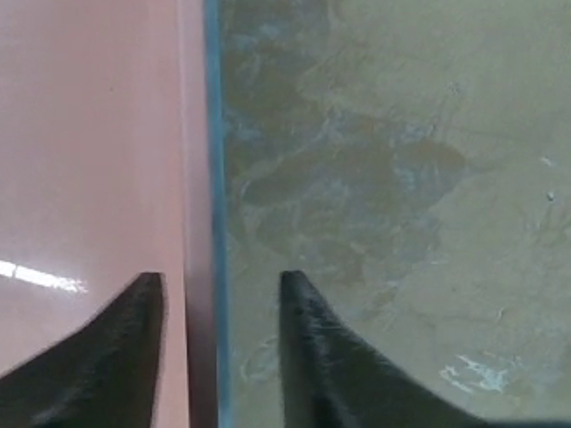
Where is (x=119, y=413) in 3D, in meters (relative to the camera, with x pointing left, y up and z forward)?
(0.023, -0.027, 0.093)

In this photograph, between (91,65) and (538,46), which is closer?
(91,65)

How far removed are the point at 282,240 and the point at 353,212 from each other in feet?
0.093

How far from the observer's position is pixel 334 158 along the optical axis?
0.253 meters

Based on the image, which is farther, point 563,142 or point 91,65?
point 563,142

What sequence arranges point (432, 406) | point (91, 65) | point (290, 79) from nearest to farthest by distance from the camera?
point (432, 406) → point (91, 65) → point (290, 79)

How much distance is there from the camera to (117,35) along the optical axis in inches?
8.51

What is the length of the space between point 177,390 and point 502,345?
12.1 cm

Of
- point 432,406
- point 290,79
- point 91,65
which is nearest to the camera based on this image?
point 432,406

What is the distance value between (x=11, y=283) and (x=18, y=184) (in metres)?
0.033

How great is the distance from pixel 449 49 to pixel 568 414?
0.143m

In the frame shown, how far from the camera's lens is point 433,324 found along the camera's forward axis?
0.258 metres

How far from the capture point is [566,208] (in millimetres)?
257

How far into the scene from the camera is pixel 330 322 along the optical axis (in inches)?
4.40

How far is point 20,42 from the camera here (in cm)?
21.5

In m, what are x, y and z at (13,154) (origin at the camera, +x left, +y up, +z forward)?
(0.090, 0.020, 0.219)

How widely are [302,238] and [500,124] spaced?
8.5cm

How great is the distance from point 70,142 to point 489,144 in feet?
0.495

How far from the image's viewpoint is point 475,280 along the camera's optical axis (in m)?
0.257

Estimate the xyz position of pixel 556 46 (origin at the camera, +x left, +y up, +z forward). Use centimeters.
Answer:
(-10.1, 6.3, 25.4)

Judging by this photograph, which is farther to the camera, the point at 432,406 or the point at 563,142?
the point at 563,142

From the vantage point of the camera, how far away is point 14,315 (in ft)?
0.734

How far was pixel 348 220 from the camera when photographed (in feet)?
0.834
